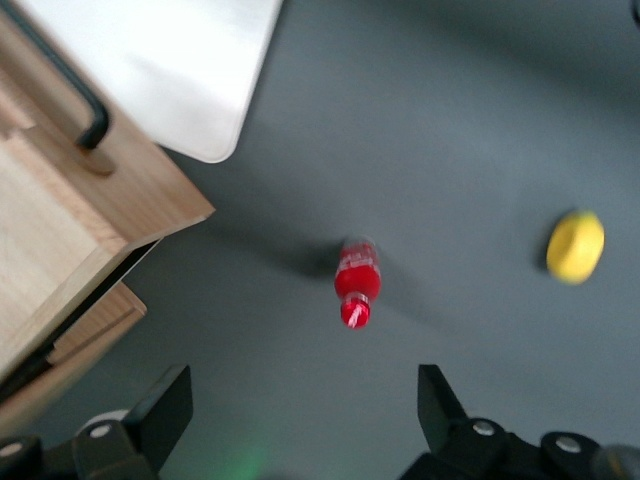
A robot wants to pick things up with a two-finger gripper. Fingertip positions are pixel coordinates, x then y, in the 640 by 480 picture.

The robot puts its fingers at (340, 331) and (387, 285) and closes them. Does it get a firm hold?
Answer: Yes

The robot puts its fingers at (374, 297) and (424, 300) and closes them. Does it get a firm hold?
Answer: No

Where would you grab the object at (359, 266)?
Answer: [[332, 293], [381, 297]]

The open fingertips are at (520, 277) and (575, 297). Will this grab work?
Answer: No

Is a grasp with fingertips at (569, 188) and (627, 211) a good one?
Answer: No

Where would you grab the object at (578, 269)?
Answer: [[548, 230], [605, 246]]

